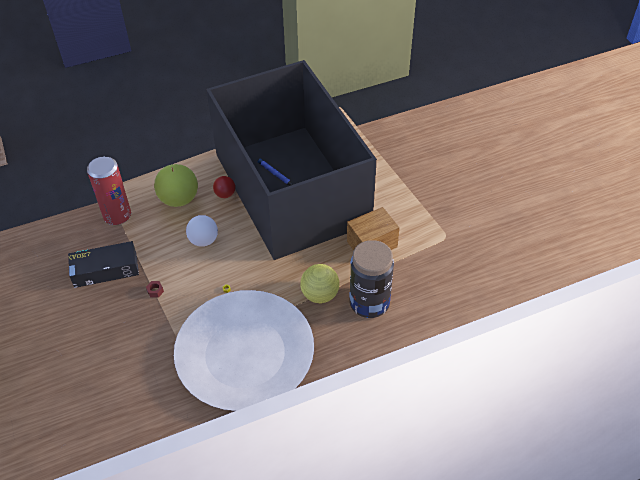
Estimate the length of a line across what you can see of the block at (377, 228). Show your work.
Actual size ~ 9.2 cm
Opposite edges: (347, 229), (399, 228)
Size in the image = sqrt((399 - 347)**2 + (229 - 228)**2) = 52 px
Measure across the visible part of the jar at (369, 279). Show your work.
Actual size ~ 6.7 cm
Opposite edges: (350, 279), (392, 279)
Size in the image = 392 - 350 = 42 px
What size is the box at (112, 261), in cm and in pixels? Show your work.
Actual size ~ 11.5 cm
Opposite edges: (69, 271), (136, 257)
Size in the image = sqrt((136 - 69)**2 + (271 - 257)**2) = 68 px
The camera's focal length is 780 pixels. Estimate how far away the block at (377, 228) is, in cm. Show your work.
Distance = focal length * actual size / size in the image = 780 * 9.2 / 52 = 138.0 cm
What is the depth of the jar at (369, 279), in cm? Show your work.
Distance = focal length * actual size / size in the image = 780 * 6.7 / 42 = 124.4 cm
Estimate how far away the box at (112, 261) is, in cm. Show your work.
Distance = focal length * actual size / size in the image = 780 * 11.5 / 68 = 131.9 cm
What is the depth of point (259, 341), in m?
1.288
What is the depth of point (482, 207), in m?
1.478
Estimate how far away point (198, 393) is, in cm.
121.0
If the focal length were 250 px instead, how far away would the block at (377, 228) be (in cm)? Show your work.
Distance = focal length * actual size / size in the image = 250 * 9.2 / 52 = 44.2 cm
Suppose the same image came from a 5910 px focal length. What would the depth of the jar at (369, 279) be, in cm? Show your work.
Distance = focal length * actual size / size in the image = 5910 * 6.7 / 42 = 942.8 cm
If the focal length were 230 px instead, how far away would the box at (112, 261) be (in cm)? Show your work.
Distance = focal length * actual size / size in the image = 230 * 11.5 / 68 = 38.9 cm
